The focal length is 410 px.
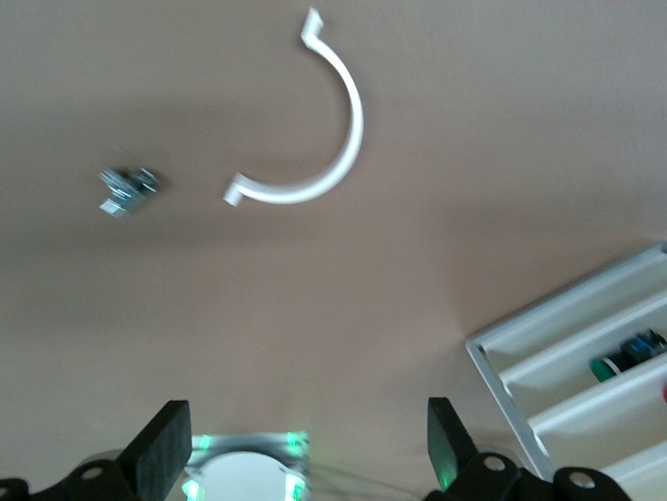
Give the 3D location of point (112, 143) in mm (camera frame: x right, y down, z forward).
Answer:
(-223, -111, 398)

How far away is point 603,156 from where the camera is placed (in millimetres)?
443

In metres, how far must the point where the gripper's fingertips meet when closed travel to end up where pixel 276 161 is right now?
0.305

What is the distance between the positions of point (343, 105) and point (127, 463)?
357 mm

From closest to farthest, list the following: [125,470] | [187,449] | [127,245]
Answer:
[125,470] → [187,449] → [127,245]

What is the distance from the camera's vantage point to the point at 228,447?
621 millimetres

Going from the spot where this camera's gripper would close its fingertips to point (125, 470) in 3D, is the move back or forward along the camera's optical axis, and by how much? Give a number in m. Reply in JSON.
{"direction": "back", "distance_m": 0.052}

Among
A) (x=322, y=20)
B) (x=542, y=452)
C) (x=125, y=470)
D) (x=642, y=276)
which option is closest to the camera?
(x=125, y=470)

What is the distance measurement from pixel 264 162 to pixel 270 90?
2.78 inches

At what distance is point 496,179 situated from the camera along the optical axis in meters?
0.447

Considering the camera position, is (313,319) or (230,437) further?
(230,437)

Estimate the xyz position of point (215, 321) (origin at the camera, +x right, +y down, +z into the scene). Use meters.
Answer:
(-0.153, 0.084, 0.508)

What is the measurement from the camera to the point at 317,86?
1.271 ft

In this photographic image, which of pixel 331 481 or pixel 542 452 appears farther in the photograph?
pixel 331 481

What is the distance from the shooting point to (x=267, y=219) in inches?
17.64

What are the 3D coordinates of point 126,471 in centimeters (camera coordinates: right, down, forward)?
(-5.9, 6.0, 11.2)

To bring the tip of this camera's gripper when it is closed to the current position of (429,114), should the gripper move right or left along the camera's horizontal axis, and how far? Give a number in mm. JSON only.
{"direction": "right", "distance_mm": 105}

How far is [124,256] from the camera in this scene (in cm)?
45.5

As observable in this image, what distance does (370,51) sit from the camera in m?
0.377

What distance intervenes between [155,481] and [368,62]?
37.1 cm

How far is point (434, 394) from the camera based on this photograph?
599 mm

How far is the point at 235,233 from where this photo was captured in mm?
453

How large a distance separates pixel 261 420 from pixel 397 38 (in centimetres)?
52.8

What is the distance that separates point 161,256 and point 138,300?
7.0cm

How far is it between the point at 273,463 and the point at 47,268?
16.57 inches

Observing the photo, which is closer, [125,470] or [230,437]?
[125,470]

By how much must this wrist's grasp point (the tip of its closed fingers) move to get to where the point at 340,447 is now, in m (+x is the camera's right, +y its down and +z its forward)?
(0.016, 0.244, 0.477)
